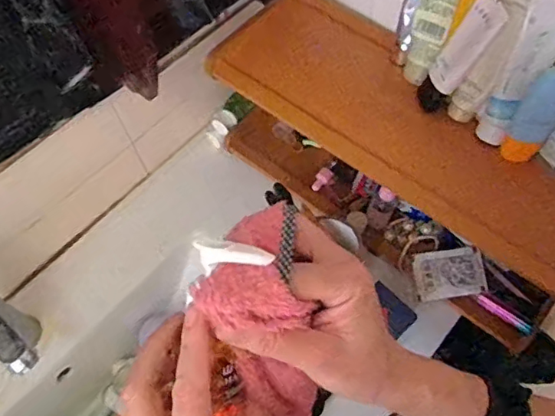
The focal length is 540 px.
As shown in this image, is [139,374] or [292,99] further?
[292,99]

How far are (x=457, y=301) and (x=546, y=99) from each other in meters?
0.258

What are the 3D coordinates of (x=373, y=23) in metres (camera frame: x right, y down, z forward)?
(0.120, -0.229, 0.667)

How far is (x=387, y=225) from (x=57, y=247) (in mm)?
428

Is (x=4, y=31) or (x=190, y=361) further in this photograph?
(x=4, y=31)

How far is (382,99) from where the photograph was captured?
611 millimetres

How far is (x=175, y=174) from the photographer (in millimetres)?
806

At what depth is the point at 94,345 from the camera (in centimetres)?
72.2

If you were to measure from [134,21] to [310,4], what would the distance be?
0.797ft

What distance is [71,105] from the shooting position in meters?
0.590

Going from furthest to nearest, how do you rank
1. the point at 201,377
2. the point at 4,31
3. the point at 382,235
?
the point at 382,235 → the point at 4,31 → the point at 201,377

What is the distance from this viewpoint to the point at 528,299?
25.36 inches

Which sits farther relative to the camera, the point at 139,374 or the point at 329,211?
the point at 329,211

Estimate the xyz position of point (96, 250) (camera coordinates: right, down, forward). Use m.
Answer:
(-0.246, 0.058, 0.749)

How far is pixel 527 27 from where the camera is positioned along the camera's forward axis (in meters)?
0.494

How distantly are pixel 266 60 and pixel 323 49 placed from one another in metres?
0.072

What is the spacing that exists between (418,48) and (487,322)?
0.330 meters

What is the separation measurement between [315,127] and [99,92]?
0.236 metres

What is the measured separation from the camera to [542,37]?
48.8cm

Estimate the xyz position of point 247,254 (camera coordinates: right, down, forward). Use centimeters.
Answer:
(-1.5, 2.5, 28.2)

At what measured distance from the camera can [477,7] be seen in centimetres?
52.7

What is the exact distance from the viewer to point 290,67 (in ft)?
2.120

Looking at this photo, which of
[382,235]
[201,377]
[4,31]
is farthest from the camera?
[382,235]
